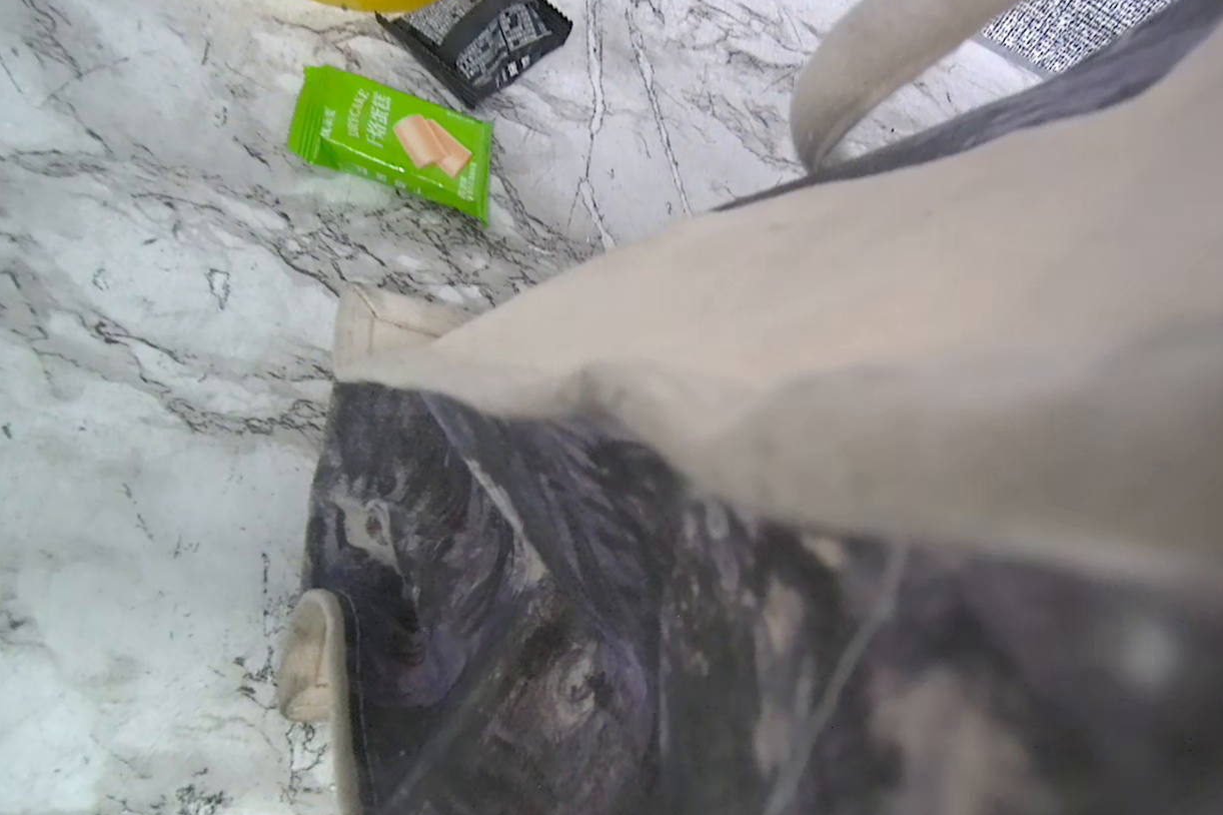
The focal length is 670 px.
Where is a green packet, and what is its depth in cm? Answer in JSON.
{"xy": [395, 146], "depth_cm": 29.0}
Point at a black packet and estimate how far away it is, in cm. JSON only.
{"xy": [484, 43], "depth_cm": 31.3}
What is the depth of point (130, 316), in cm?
24.8
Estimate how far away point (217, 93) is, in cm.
28.0
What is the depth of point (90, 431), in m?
0.23
